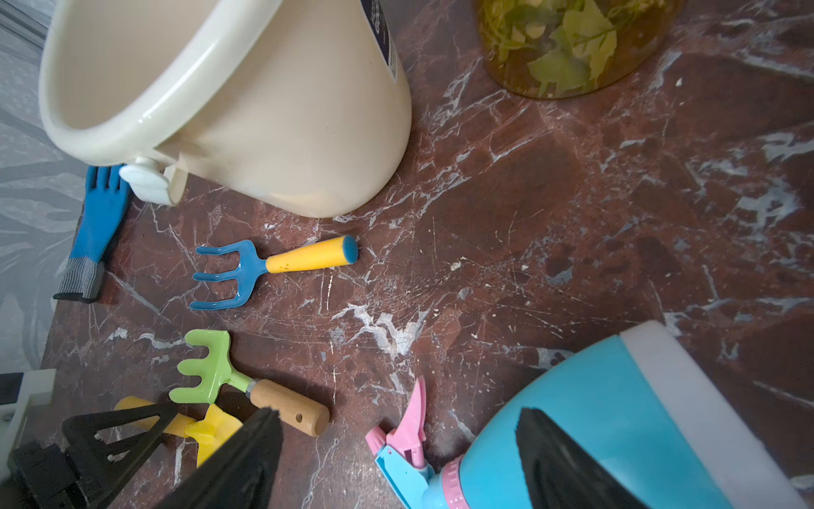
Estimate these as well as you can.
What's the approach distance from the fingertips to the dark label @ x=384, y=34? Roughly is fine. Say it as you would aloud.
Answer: one hundred sixty-nine millimetres
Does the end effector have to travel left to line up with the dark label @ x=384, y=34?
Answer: yes
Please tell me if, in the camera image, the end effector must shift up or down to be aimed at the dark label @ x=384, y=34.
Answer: up
